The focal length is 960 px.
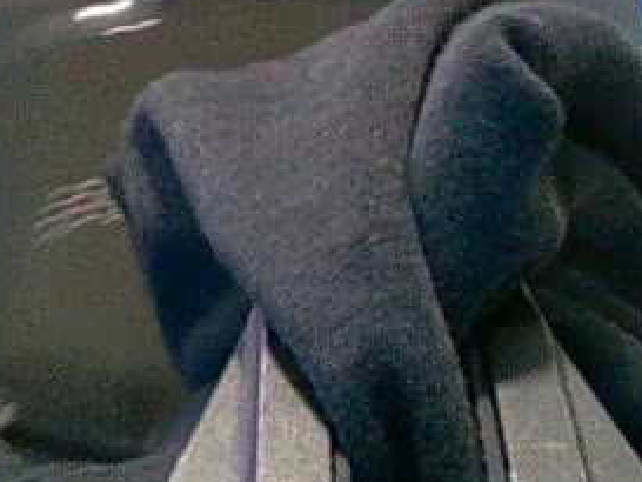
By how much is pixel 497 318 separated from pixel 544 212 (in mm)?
11

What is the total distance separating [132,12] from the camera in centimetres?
44.2

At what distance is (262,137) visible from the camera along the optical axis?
9.7cm

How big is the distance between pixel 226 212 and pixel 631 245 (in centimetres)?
4.8

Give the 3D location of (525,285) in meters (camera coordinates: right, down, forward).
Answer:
(0.020, 0.004, 0.097)

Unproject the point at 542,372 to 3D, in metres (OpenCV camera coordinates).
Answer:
(0.019, 0.011, 0.085)

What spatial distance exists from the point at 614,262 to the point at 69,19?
394mm

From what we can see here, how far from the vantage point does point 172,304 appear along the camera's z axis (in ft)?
0.363

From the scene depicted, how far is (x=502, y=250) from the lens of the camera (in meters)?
0.086

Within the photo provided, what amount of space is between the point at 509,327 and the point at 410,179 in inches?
0.65

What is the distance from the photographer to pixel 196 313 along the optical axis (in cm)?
10.9

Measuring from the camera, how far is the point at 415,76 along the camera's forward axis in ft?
0.310

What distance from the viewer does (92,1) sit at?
0.449 meters

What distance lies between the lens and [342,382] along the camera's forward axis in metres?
0.076

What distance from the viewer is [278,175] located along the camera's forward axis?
0.091 meters

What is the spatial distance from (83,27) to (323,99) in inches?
15.07

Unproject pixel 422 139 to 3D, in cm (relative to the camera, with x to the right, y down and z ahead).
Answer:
(0.9, -0.9, 8.7)
